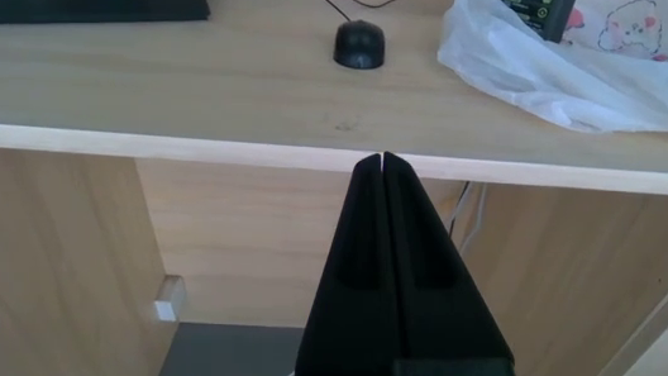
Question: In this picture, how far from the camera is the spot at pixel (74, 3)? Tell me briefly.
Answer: The spot at pixel (74, 3) has a depth from the camera of 48 centimeters.

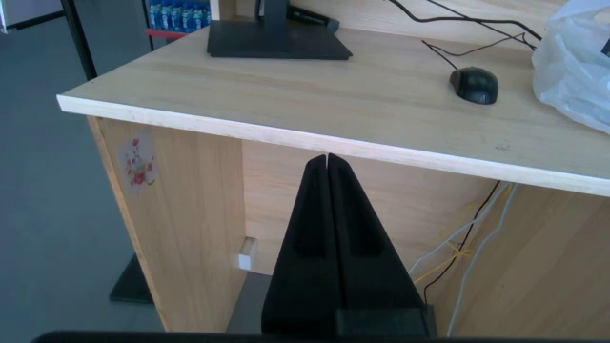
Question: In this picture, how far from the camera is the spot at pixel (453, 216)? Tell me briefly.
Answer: The spot at pixel (453, 216) has a depth from the camera of 93 centimeters.

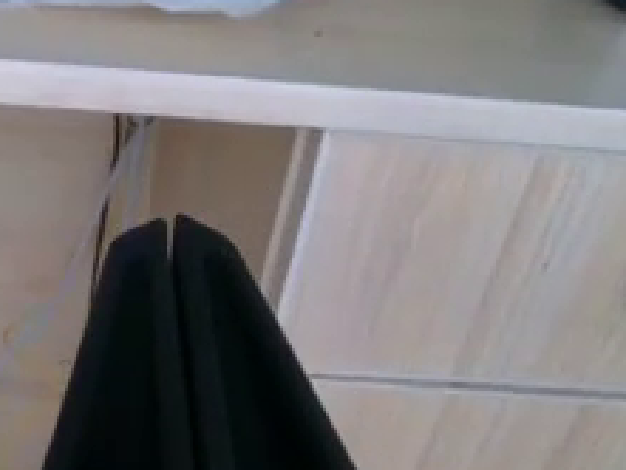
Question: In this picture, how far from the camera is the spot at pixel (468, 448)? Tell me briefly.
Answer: The spot at pixel (468, 448) has a depth from the camera of 51 centimeters.

